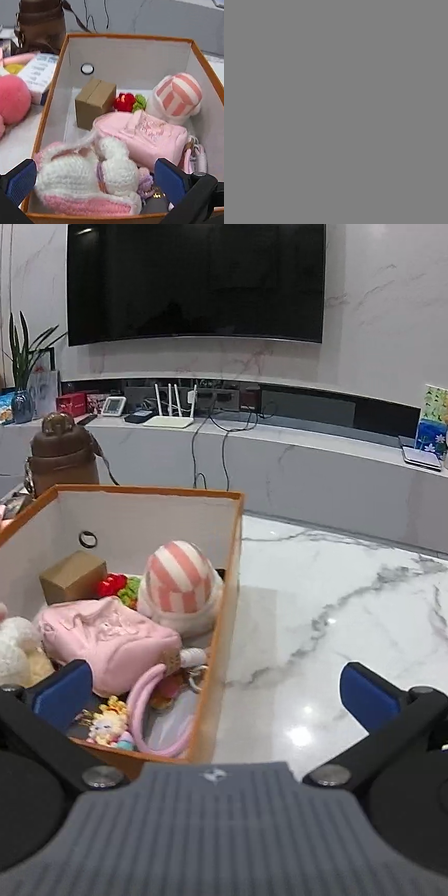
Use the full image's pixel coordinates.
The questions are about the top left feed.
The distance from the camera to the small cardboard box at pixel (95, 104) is thirty-three centimetres.
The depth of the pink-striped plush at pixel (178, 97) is twenty-nine centimetres.
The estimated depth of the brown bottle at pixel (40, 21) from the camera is forty-six centimetres.
